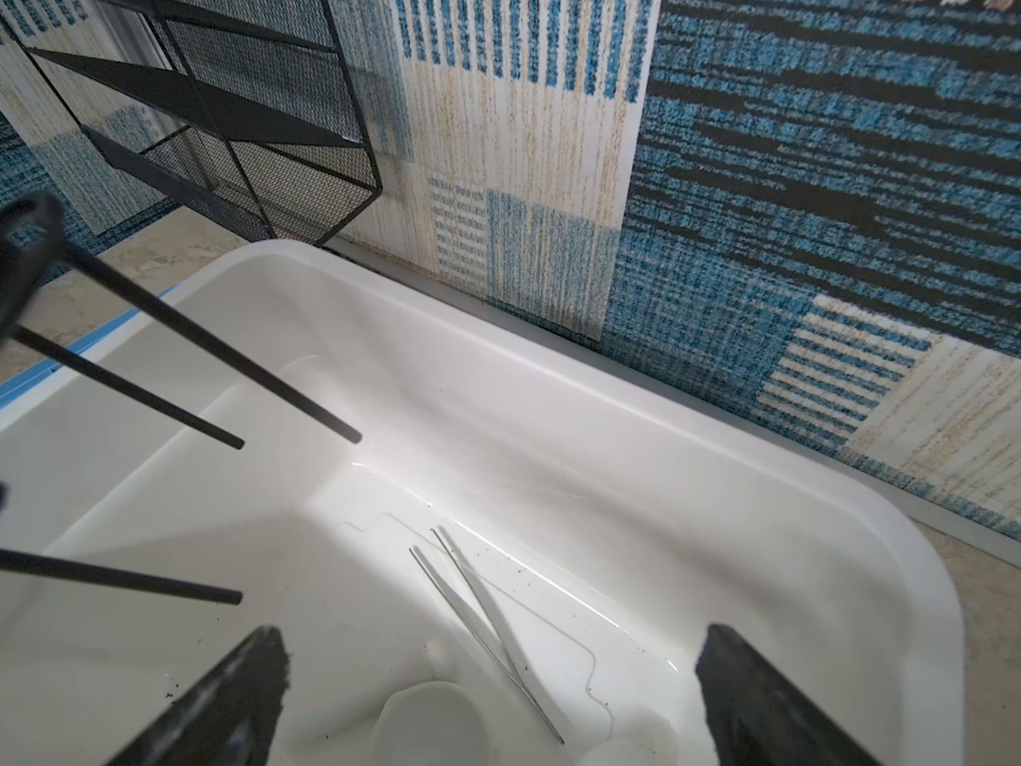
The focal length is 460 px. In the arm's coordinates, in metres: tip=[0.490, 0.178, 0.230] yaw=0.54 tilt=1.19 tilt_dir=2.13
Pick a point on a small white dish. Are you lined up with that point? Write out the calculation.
Small white dish: at (430, 758)
Where the gripper would land if lowered vertically: (508, 764)
Error right in the image ≈ -0.039 m
Error up in the image ≈ 0.001 m
Image right, in the arm's axes = (cos(yaw), sin(yaw)) = (cos(0.54), sin(0.54)) = (0.858, 0.514)
Image up, in the arm's axes = (-sin(yaw), cos(yaw)) = (-0.514, 0.858)
Move = error right × image right + error up × image up = -0.039 × (0.858, 0.514) + 0.001 × (-0.514, 0.858) = (-0.034, -0.019) m
New position = tip + move = (0.490, 0.178) + (-0.034, -0.019) = (0.456, 0.159) m
Distance to move = √((-0.034)² + (-0.019)²) = 0.039 m
Lined up (within 0.02 m)? 0.039 ≥ 0.02, so no
